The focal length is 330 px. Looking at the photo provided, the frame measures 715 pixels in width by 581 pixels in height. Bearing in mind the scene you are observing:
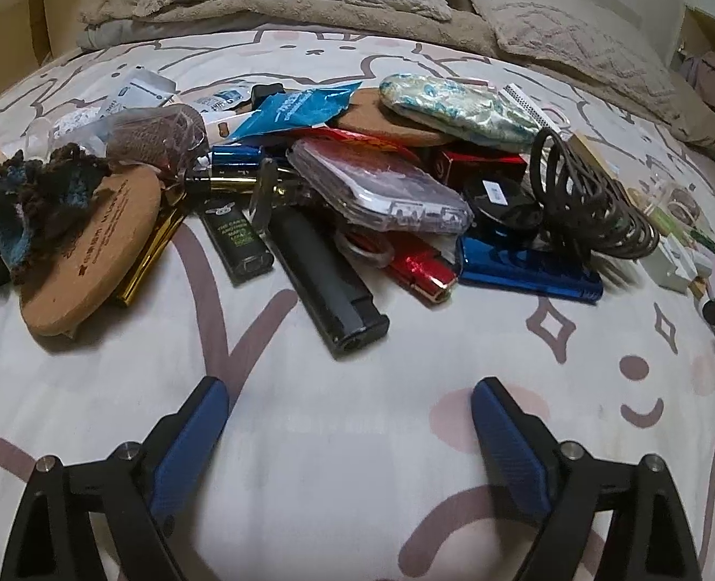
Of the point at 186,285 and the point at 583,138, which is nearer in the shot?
the point at 186,285

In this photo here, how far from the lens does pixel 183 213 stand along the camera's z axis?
15.4cm

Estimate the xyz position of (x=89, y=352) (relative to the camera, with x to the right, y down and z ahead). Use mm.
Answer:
(-107, 25, 99)

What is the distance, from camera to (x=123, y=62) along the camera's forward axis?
34.0 cm

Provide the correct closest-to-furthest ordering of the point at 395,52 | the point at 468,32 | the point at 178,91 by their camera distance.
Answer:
the point at 178,91, the point at 395,52, the point at 468,32

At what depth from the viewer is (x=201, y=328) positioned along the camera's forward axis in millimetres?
114

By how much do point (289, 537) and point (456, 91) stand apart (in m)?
0.224

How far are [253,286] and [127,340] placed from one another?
57mm

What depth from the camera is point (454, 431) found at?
99 mm

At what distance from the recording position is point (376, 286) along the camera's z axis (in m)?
0.135

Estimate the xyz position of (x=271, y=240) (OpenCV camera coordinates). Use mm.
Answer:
(-38, -22, 144)

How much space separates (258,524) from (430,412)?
65 millimetres

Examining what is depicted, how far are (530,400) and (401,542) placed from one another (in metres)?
0.068

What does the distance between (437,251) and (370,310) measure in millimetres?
44

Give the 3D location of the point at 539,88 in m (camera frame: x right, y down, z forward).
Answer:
(0.302, -0.333, 0.409)

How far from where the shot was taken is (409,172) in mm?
148

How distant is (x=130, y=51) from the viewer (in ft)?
1.223

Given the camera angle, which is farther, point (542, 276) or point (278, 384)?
point (542, 276)

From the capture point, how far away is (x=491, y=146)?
163 millimetres

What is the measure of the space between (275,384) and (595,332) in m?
0.144

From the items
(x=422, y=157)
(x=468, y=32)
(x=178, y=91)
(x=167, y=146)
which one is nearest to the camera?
(x=167, y=146)

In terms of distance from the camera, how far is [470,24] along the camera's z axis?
49.5 centimetres
